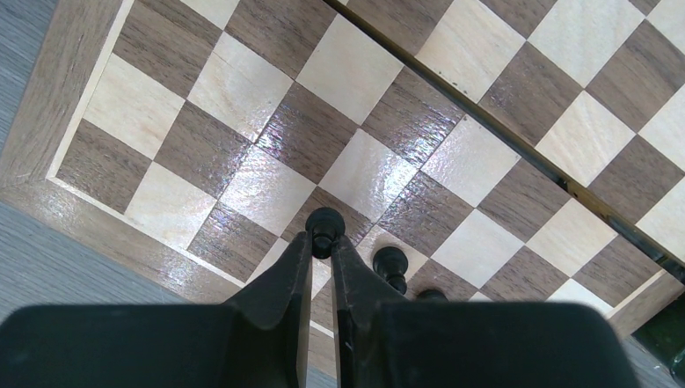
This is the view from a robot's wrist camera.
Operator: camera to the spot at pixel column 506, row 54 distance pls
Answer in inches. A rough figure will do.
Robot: Depth: 6 inches.
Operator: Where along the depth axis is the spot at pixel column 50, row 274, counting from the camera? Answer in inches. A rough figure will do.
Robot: Maybe 8 inches.
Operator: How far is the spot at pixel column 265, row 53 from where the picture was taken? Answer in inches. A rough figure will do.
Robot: Close to 5 inches.
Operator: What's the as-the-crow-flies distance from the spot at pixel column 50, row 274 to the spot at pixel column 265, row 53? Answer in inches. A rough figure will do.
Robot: About 7 inches, straight-line.
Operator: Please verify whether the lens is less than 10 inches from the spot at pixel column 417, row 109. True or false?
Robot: True.
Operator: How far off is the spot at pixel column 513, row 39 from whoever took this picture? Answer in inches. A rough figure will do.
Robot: Its depth is about 6 inches.
